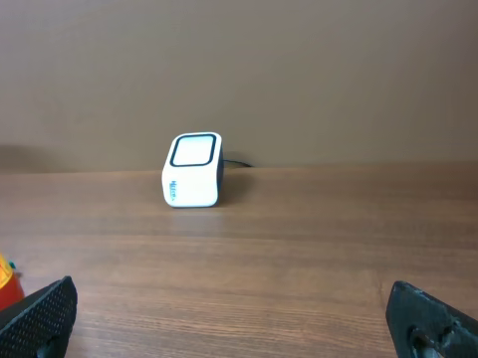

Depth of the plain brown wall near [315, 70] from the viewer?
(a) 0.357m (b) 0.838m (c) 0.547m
(c) 0.547m
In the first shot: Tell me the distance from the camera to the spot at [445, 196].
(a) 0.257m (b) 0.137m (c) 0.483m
(c) 0.483m
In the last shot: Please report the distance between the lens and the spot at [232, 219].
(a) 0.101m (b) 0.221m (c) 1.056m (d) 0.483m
(d) 0.483m
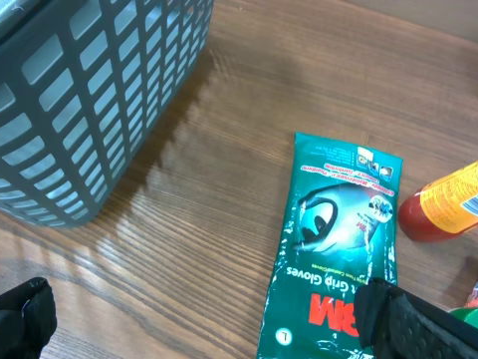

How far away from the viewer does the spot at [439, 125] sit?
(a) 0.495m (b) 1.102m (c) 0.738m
(a) 0.495m
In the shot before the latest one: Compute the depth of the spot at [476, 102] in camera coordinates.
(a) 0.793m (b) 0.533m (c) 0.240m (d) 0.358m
(b) 0.533m
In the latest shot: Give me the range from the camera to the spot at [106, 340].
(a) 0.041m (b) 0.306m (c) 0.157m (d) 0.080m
(b) 0.306m
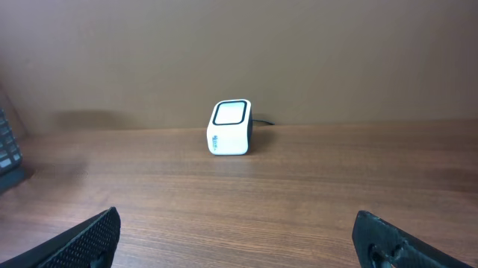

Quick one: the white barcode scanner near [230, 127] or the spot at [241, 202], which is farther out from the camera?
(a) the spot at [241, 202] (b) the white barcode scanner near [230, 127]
(b) the white barcode scanner near [230, 127]
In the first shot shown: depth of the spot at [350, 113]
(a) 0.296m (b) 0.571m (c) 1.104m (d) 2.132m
(b) 0.571m
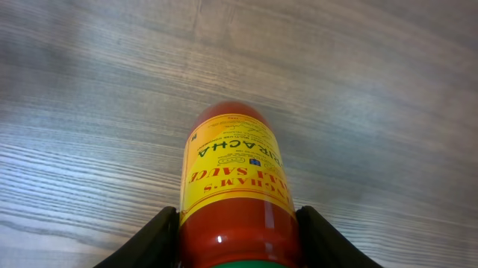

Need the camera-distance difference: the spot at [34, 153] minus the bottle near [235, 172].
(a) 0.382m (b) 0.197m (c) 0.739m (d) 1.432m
(b) 0.197m
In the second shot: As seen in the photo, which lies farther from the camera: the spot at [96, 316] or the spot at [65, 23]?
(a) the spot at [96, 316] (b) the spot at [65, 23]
(a) the spot at [96, 316]
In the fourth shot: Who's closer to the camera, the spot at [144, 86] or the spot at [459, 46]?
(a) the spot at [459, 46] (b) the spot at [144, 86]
(b) the spot at [144, 86]
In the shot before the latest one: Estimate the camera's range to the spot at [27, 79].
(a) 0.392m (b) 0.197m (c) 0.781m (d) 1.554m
(c) 0.781m
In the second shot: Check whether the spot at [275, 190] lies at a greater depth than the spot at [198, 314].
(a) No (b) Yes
(b) Yes
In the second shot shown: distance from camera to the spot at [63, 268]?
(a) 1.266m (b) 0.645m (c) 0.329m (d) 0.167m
(c) 0.329m
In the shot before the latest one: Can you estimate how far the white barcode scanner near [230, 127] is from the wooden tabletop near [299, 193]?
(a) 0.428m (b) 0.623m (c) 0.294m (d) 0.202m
(d) 0.202m
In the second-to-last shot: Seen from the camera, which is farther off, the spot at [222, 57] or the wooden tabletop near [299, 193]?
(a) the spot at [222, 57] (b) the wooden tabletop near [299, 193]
(a) the spot at [222, 57]
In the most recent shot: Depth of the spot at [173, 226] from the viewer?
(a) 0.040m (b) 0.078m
(b) 0.078m
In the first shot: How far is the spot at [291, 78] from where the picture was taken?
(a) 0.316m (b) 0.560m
(b) 0.560m
